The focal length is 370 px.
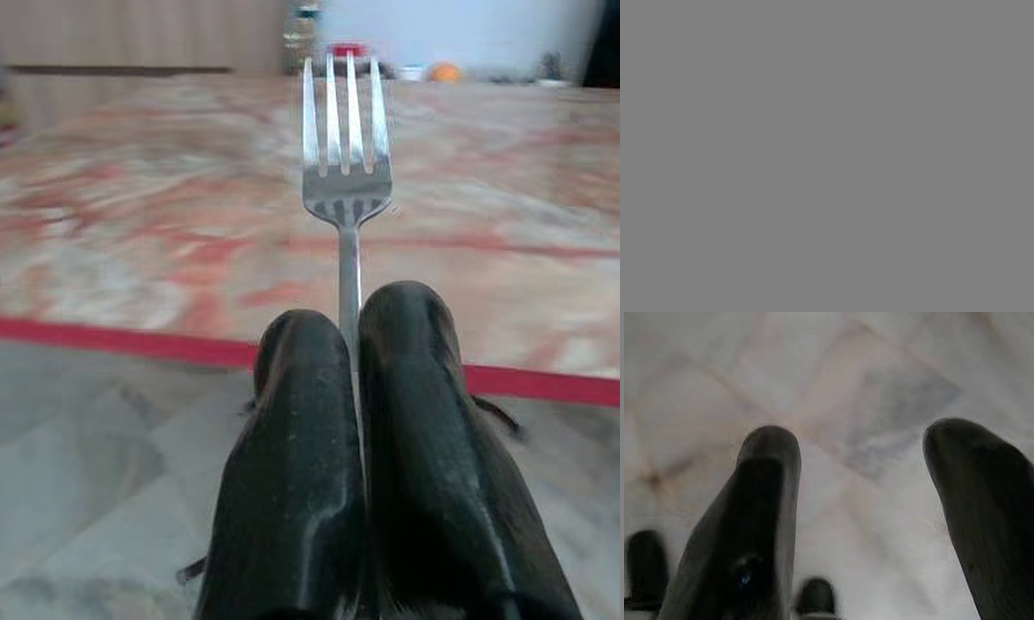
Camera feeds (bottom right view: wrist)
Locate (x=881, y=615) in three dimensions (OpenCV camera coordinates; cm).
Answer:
(9.0, 25.4, 64.7)

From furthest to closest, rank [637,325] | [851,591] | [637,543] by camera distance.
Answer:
[637,325] > [851,591] > [637,543]

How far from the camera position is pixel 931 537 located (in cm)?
66.1

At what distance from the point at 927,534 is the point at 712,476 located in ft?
1.310

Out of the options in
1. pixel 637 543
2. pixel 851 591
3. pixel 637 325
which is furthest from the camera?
pixel 637 325

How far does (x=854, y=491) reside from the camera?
66.6 cm

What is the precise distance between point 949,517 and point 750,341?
2.247ft

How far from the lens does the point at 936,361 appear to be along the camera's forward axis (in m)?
0.701

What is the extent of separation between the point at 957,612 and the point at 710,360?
65.0 centimetres

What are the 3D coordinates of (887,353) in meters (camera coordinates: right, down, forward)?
(0.114, -0.215, 0.694)

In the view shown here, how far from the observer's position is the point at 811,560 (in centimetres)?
65.2

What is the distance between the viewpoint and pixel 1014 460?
0.075 metres

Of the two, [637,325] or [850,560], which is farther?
[637,325]

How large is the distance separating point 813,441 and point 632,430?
1.130 ft

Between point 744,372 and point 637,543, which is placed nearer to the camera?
point 637,543

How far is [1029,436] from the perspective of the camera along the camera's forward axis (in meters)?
0.709

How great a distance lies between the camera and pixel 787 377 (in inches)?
26.87

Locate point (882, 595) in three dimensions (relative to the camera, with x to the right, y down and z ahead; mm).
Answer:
(92, 222, 650)

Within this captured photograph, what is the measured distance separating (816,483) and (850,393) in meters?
0.181

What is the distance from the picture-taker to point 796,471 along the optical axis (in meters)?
0.090

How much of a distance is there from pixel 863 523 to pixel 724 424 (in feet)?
1.020

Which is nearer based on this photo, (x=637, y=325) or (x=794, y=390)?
(x=794, y=390)

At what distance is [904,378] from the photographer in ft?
2.263
